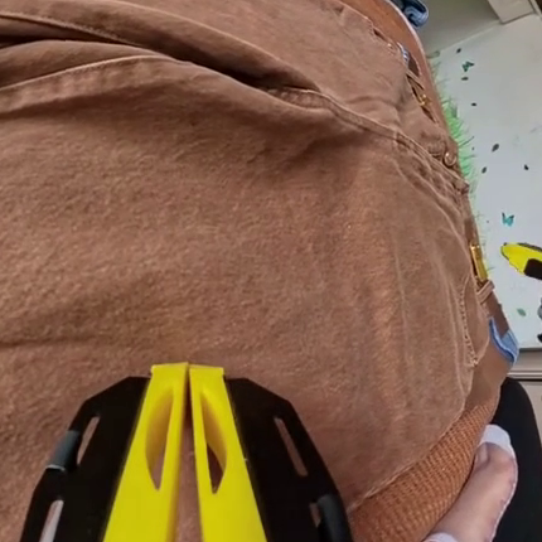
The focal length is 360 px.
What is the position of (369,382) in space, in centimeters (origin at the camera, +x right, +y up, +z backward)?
(14.0, -14.4, -46.8)

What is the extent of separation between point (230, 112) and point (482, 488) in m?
0.86

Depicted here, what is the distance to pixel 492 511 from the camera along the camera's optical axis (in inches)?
23.38

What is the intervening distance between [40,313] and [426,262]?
0.60 m

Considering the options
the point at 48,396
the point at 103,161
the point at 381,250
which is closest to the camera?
the point at 48,396

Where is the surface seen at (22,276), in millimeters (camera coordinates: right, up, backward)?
(-195, 6, -239)

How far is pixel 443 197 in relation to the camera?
28.35 inches

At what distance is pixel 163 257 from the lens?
32.9cm

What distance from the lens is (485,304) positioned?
2.494 ft

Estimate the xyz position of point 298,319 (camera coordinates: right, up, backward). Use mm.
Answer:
(32, -55, -416)

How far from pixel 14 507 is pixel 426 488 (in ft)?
2.08

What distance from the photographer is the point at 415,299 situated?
58.4 cm

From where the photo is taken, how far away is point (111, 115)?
0.33 metres

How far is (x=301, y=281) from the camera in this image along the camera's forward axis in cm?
43.9

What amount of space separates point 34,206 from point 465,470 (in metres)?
0.86

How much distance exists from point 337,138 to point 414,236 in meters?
0.22

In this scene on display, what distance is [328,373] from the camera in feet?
1.39

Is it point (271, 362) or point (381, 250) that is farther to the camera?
point (381, 250)

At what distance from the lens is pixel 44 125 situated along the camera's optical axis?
289 mm

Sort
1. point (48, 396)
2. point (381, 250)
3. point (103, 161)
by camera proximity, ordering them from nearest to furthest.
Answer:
point (48, 396)
point (103, 161)
point (381, 250)

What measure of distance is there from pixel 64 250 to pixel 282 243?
24.9cm

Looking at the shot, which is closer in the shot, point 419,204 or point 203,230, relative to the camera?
point 203,230
